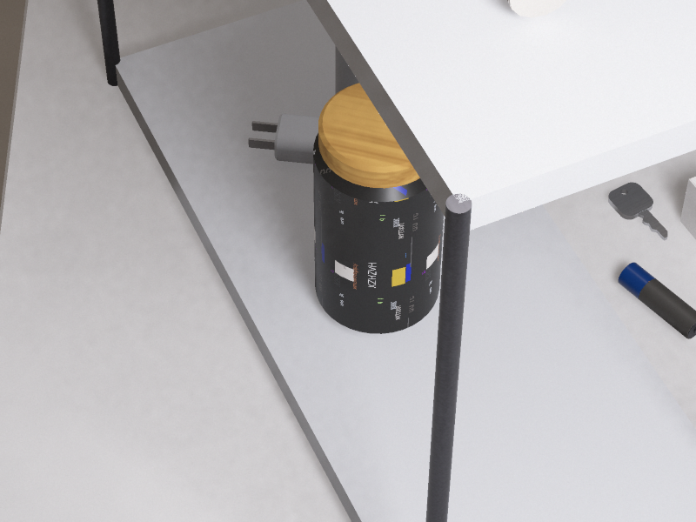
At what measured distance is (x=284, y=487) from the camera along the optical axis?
1009 millimetres

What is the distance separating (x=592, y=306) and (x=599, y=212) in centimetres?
8.1

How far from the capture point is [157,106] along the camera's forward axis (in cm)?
114.8

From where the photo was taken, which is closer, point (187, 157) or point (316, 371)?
point (316, 371)

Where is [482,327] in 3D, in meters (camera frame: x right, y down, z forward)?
(0.069, 0.034, 1.051)

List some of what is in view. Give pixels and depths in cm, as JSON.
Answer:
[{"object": "key", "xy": [636, 206], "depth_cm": 112.1}, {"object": "jar", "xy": [371, 222], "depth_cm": 97.2}]

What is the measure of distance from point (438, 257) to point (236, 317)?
120 millimetres

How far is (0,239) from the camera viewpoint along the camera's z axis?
1.109 meters

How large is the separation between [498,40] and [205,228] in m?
0.378

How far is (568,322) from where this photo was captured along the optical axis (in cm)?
105.3

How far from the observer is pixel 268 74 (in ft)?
3.821

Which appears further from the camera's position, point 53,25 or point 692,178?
point 53,25

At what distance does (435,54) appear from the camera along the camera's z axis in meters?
0.739

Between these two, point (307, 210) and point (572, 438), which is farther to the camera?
point (307, 210)

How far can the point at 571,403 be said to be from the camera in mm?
1021

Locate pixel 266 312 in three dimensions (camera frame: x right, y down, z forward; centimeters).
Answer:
(-4.2, 2.7, 105.7)

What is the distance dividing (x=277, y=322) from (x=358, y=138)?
0.136 meters

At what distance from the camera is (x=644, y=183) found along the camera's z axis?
1136 millimetres
